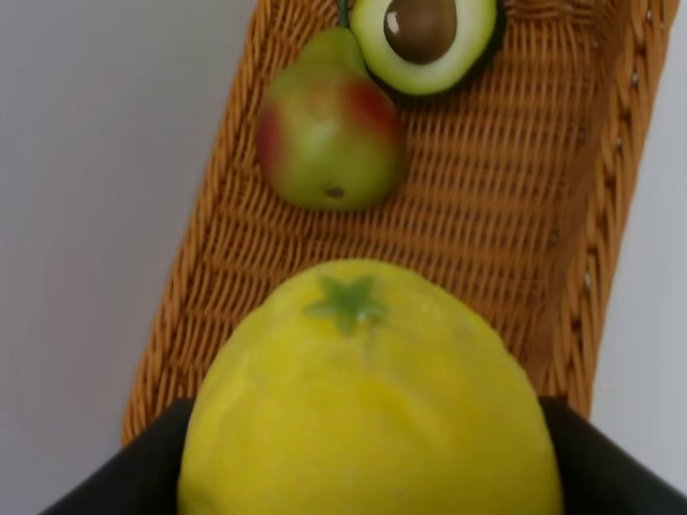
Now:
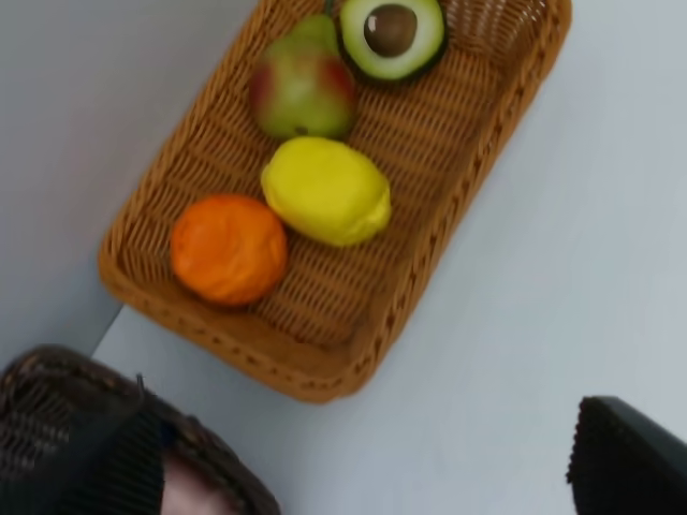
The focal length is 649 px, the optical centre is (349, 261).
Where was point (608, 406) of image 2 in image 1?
on the gripper
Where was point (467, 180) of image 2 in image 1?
[602, 213]
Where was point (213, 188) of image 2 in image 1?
[249, 303]
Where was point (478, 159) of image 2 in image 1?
[609, 173]
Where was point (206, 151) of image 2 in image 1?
[229, 258]
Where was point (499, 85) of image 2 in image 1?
[598, 52]
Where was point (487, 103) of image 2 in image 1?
[588, 82]
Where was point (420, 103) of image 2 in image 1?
[490, 112]
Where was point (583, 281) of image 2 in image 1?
out of view
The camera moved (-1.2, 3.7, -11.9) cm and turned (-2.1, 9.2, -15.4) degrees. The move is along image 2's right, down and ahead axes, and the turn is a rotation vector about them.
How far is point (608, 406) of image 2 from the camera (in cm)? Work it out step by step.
Same point in image 1: it moves with the camera, so can't triangulate
Depth by eye ≈ 11.3 cm
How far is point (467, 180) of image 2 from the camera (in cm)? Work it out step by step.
Same point in image 1: (602, 213)
Lens distortion: small
Without the rotation = (602, 213) rotated by (2.1, -9.2, 15.4) degrees = (496, 244)
Shift in y = 244 - 180 = 64 px
Pixels from centre = 244 - 261 = -17 px
Depth = (focal length × move down - pixels from centre × move ahead) / shift = (649 × 3.7 - (-17) × (-11.9)) / 64 = (2401.3 - 202.3) / 64 = 2199 / 64 = 34.4 cm
